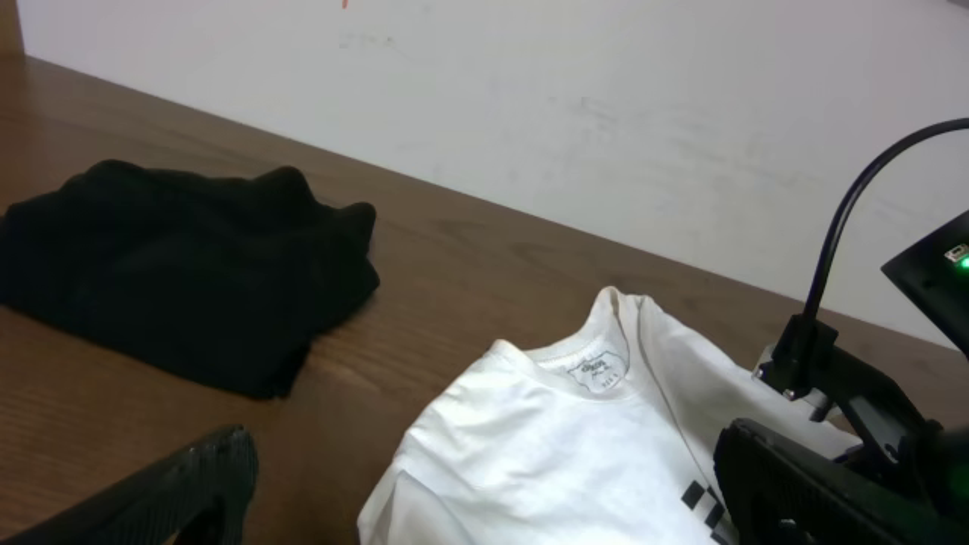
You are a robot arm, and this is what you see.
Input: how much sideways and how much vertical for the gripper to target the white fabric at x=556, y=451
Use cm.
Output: 4.1 cm right; 15.6 cm down
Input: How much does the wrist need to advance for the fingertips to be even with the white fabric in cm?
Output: About 15.0 cm
